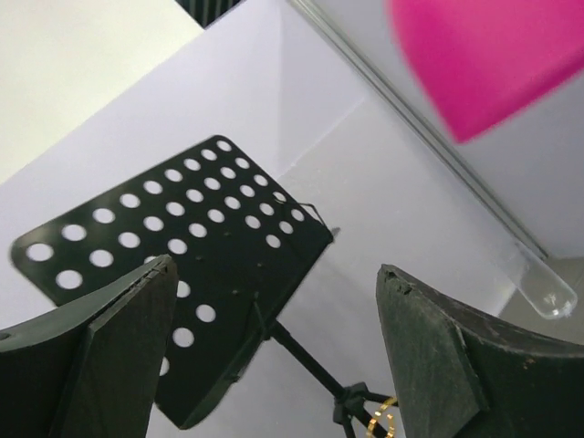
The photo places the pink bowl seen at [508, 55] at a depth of 14.3 cm.
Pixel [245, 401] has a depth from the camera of 76.4 cm.
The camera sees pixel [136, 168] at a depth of 79.4 cm.
